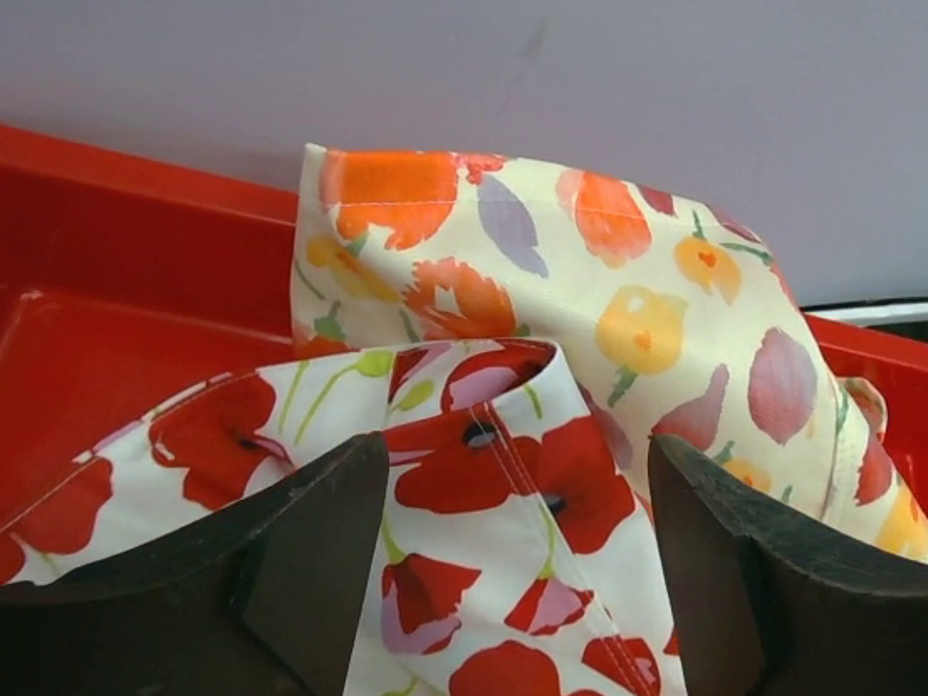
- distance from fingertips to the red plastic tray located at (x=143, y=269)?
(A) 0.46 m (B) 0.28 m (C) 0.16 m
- C
